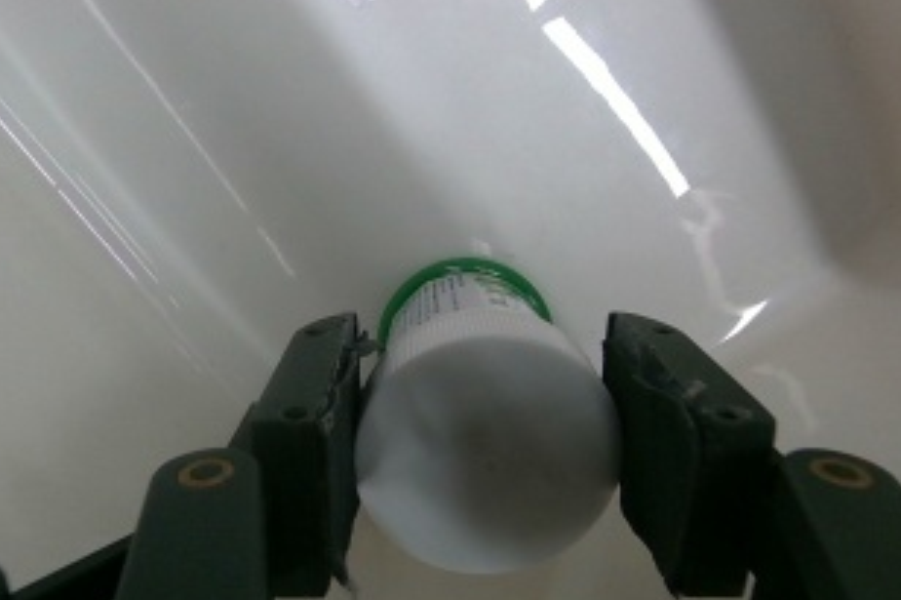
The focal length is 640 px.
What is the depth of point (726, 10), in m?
0.124
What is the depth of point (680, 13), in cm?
12.4
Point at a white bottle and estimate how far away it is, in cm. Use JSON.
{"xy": [478, 425], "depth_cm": 8.3}
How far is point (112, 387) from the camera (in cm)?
14.9
